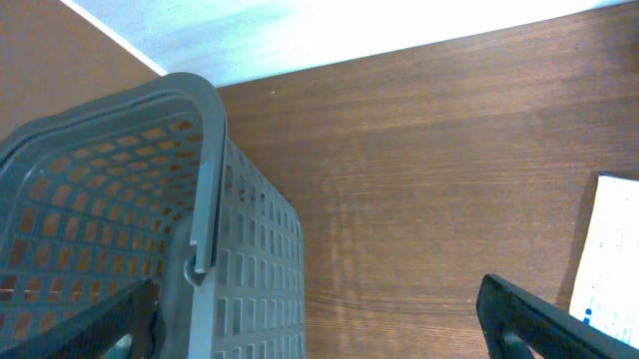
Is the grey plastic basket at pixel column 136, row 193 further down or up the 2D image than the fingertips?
Up.

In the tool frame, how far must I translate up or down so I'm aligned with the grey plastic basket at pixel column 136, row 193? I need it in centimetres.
13.9 cm down.

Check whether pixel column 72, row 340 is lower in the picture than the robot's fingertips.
Yes.

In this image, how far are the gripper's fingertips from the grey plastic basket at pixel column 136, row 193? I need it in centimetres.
Around 42.6 cm.

